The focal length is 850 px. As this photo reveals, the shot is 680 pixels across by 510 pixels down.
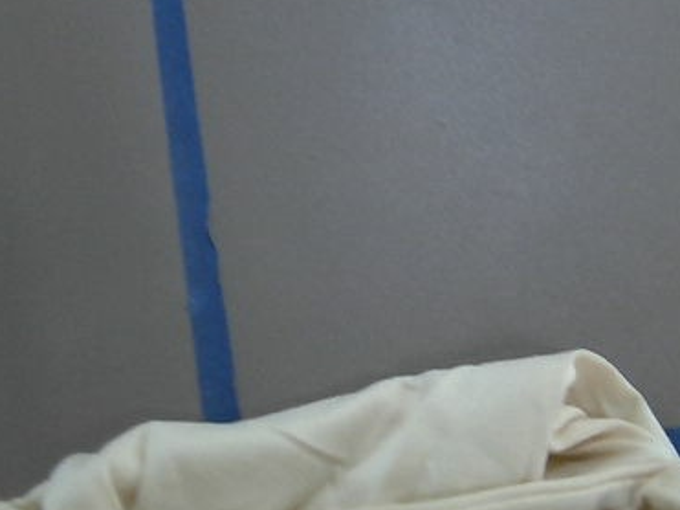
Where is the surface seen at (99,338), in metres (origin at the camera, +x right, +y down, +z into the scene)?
(-0.066, 0.023, 0.235)

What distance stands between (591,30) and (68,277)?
7.15 inches

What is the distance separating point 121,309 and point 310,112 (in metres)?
0.082

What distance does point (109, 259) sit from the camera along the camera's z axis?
0.243m

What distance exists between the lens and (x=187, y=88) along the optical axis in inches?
10.43

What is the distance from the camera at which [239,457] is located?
0.696 ft

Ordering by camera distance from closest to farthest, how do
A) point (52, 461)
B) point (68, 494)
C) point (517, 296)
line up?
point (68, 494)
point (52, 461)
point (517, 296)

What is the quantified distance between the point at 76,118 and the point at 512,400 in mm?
153

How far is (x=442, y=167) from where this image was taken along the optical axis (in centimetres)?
25.8

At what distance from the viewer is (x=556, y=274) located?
24.6 cm

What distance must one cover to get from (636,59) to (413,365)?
128 millimetres

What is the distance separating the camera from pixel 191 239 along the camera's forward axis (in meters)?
0.247

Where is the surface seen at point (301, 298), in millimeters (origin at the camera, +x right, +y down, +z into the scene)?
(-11, 12, 241)

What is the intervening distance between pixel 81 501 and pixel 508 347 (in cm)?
11.9

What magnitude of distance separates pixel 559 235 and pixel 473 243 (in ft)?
0.086

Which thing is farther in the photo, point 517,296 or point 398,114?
point 398,114

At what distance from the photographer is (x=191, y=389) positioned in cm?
23.0

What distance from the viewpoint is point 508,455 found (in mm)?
209

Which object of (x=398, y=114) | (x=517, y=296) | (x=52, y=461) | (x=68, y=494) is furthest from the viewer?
(x=398, y=114)

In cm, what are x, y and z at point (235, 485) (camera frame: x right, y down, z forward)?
(-2.6, 5.7, 21.0)

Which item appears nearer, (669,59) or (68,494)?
(68,494)

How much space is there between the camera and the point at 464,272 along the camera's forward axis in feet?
0.805

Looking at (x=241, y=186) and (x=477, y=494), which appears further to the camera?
(x=241, y=186)
